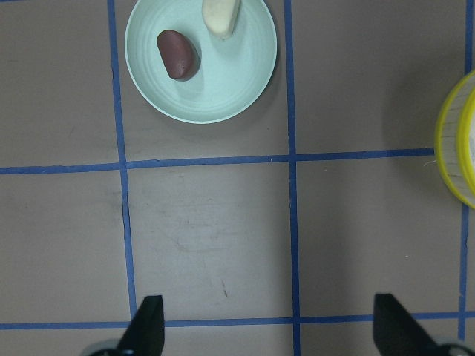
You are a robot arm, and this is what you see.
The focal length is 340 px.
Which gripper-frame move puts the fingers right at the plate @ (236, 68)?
0.7 inches left, 6.9 inches up, 12.9 inches forward.
